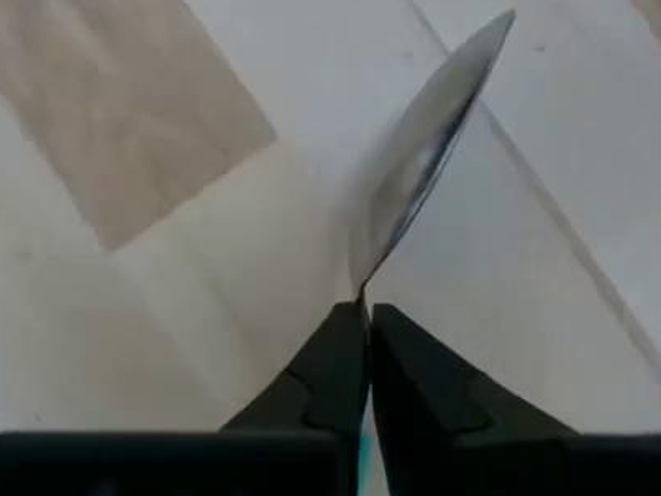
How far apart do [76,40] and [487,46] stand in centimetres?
9.7

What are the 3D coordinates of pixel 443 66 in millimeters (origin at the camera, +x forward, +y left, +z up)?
(127, -27, 44)

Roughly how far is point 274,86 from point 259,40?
12 millimetres

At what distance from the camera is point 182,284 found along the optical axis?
0.121 m

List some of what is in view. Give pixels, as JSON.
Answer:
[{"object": "bowl", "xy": [428, 145]}]

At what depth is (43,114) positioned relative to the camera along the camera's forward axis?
0.119m

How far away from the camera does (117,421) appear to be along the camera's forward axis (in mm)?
119

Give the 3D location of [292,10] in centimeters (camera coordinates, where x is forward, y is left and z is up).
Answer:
(12.5, 0.9, 5.6)

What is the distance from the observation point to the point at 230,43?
12.3 centimetres

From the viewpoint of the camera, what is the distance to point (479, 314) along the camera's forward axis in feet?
0.418

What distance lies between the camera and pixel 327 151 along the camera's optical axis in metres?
0.125

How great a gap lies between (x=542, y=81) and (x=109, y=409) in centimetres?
12.8

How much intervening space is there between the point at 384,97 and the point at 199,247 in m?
0.056

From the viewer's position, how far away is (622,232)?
131 mm

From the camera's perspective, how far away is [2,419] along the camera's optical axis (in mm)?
117
